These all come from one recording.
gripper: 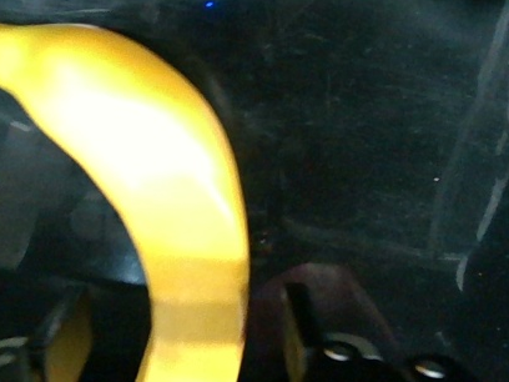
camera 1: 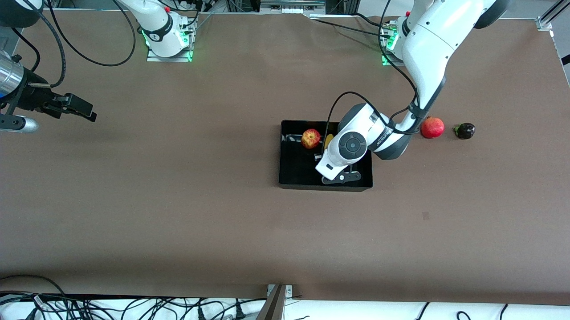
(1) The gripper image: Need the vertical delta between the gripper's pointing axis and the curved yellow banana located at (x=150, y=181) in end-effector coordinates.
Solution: I'd say 0.049 m up.
